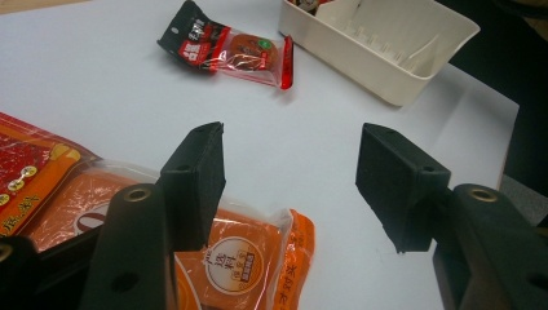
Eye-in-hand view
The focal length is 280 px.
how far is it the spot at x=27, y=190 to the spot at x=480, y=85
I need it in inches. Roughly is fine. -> roughly 24in
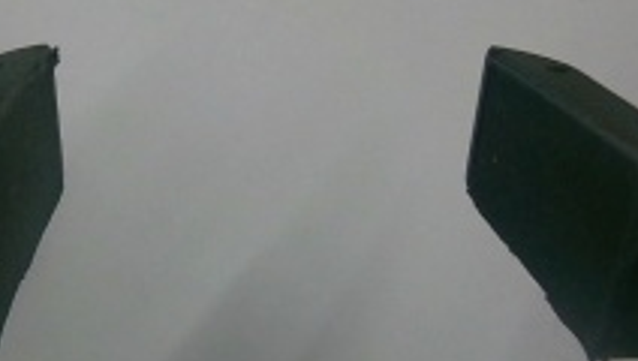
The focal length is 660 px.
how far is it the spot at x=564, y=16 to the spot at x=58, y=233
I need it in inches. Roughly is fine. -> roughly 7in
